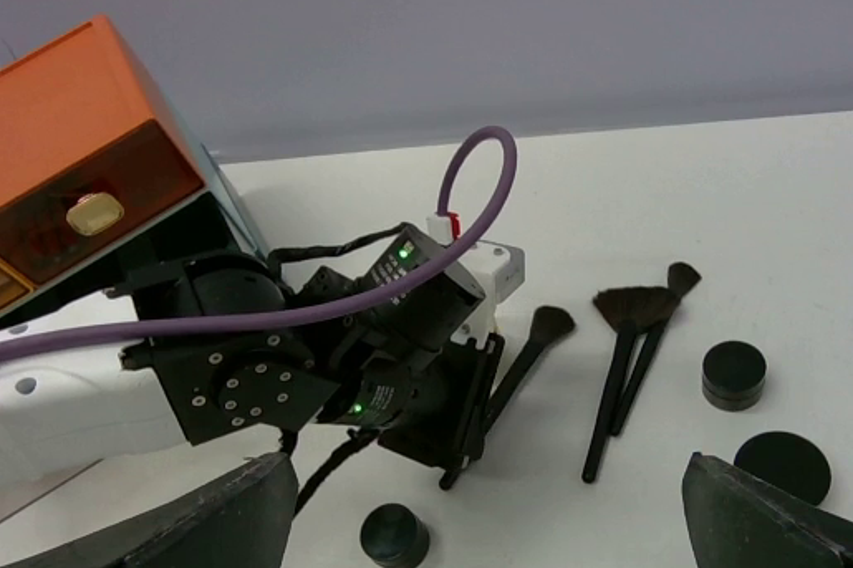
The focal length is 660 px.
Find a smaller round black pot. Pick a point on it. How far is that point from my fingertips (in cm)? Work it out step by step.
Where the fingertips would meet: at (484, 468), depth ≈ 14.9 cm
Smaller round black pot: at (395, 539), depth ≈ 47.4 cm
Ahead = object depth - fingertip depth = 47.4 - 14.9 = 32.5 cm
Right of the fingertips ≈ -6.5 cm
Down from the fingertips ≈ 9.7 cm
Total distance = √(ahead² + right² + down²) = √(32.5² + (-6.5)² + 9.7²) = 34.5 cm
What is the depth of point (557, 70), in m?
0.698
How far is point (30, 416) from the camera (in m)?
0.258
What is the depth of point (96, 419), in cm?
26.9
